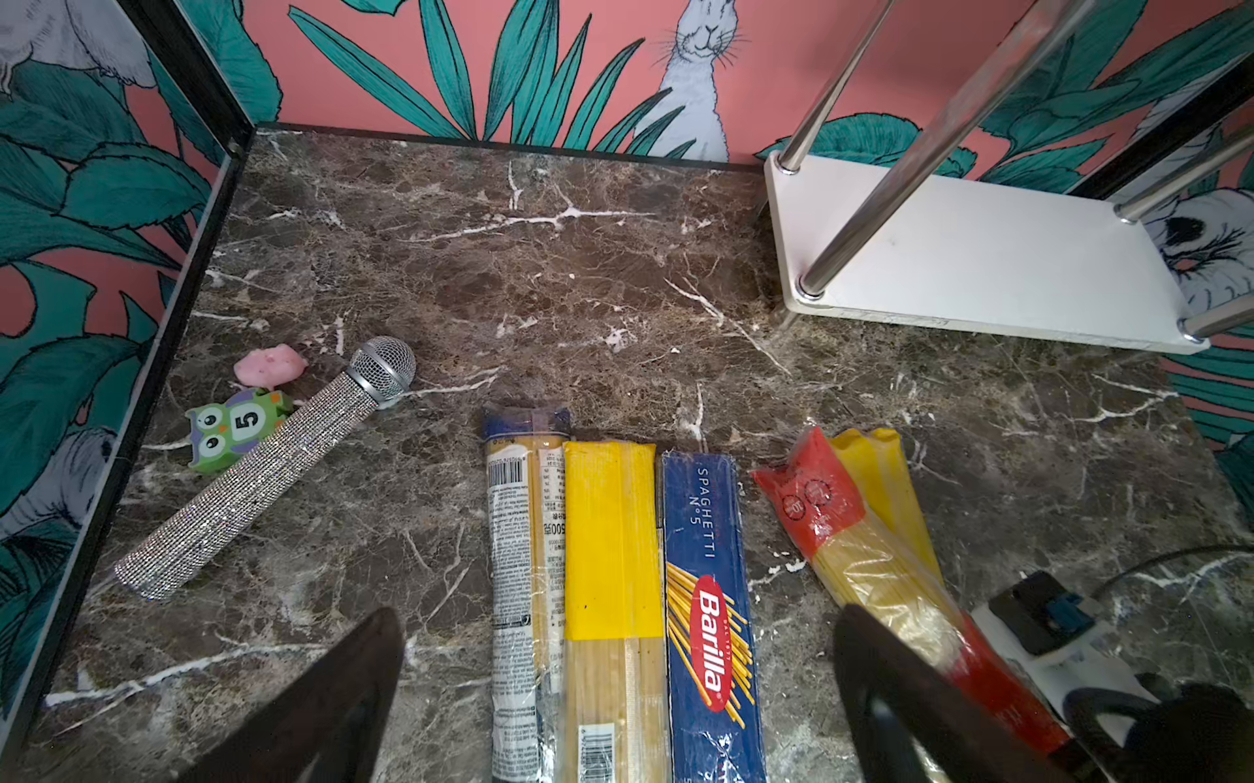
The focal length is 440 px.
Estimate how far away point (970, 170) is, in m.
0.661
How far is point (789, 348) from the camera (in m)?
0.487
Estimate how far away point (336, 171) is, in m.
0.491
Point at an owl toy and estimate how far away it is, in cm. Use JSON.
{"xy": [232, 425], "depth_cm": 35.7}
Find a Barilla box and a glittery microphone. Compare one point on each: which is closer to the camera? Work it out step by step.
Barilla box: at (716, 727), depth: about 30.7 cm
Glittery microphone: at (376, 379), depth: about 36.3 cm
Compare the depths: 30.7 < 36.3
Closer: Barilla box
